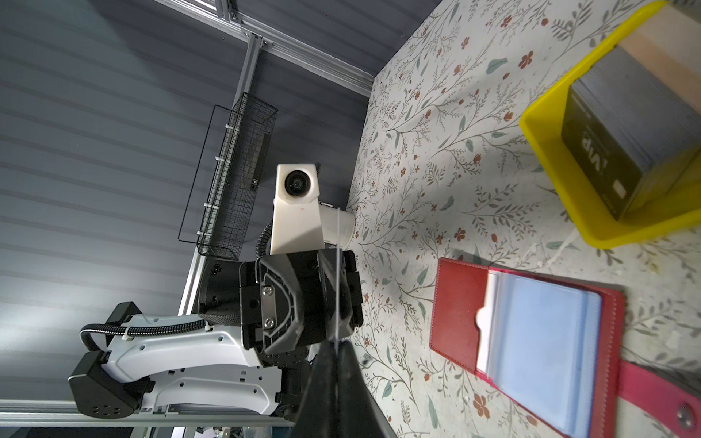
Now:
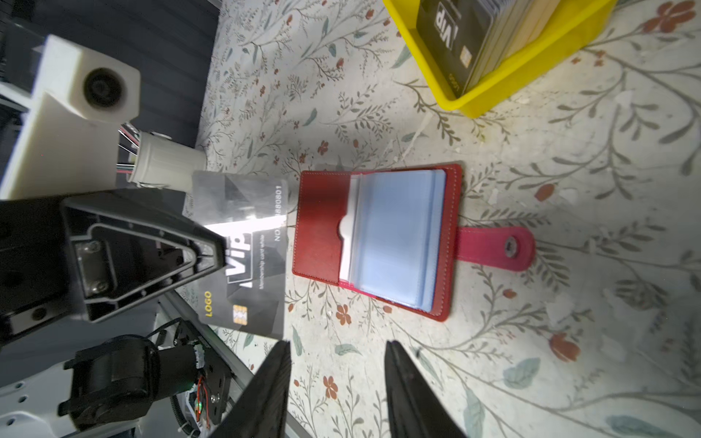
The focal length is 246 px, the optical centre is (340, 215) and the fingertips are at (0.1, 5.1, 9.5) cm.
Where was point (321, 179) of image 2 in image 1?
[458, 268]
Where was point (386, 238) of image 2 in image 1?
[530, 347]
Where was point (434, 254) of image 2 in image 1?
[588, 383]
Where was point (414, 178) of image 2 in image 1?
[561, 294]
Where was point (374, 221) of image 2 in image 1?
[515, 325]
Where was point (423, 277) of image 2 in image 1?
[575, 404]
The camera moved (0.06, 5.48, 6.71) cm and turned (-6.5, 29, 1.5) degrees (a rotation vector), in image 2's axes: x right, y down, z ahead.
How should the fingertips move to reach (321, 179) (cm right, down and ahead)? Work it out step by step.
Same point in image 1: (458, 268)
Lens distortion: small, but non-square pixels can throw off triangulation
Depth ≈ 24.8 cm
Right of the camera ≈ -1.9 cm
Down from the camera ≈ -3.3 cm
Offset = (right, down, depth) − fingertips = (-1.9, -3.3, 24.8) − (0.1, 5.1, 9.5) = (-2.0, -8.4, 15.3) cm
If I closed now, would that point be between the fingertips? no
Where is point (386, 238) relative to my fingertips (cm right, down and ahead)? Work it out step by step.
Same point in image 1: (530, 347)
Lens distortion: small, but non-square pixels can throw off triangulation
Depth ≈ 19.9 cm
Right of the camera = (x − centre x) × depth ÷ focal length = (386 − 340) × 19.9 ÷ 246 = 3.7 cm
Down from the camera = (y − centre y) × depth ÷ focal length = (238 − 215) × 19.9 ÷ 246 = 1.9 cm
Offset = (right, down, depth) − fingertips = (3.7, 1.9, 19.9) − (0.1, 5.1, 9.5) = (3.6, -3.2, 10.4) cm
If I closed now, would that point be between the fingertips? no
